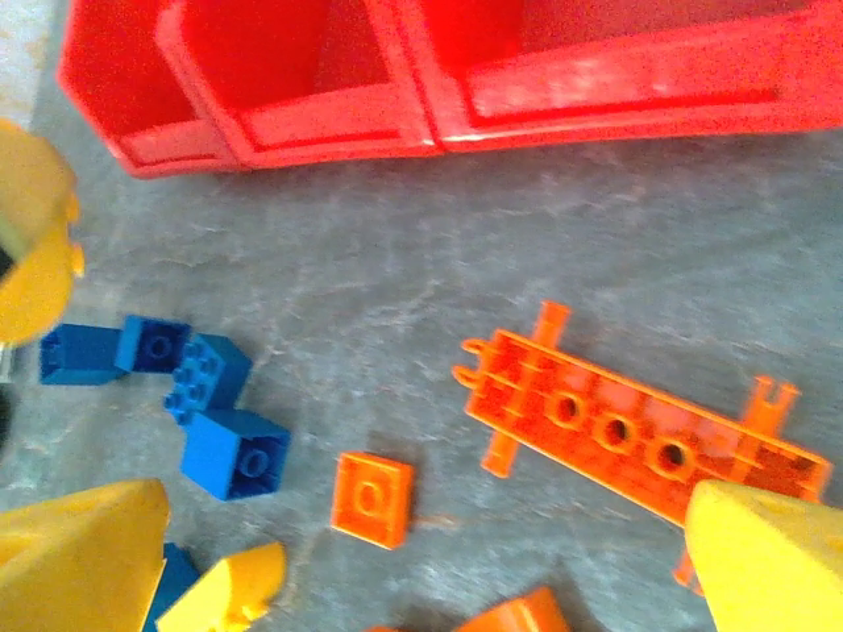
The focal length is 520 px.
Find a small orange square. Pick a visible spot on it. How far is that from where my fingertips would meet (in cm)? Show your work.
Where the fingertips would meet: pixel (428, 505), depth ≈ 9.3 cm
Small orange square: pixel (370, 512), depth ≈ 20.8 cm
Forward = object depth − fingertip depth = 20.8 − 9.3 = 11.5 cm
Right of the fingertips ≈ -2.3 cm
Down from the fingertips ≈ 4.6 cm
Total distance = √(forward² + right² + down²) = √(11.5² + (-2.3)² + 4.6²) = 12.6 cm
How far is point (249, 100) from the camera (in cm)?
24.4
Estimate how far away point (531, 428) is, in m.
0.169
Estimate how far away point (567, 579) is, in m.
0.175
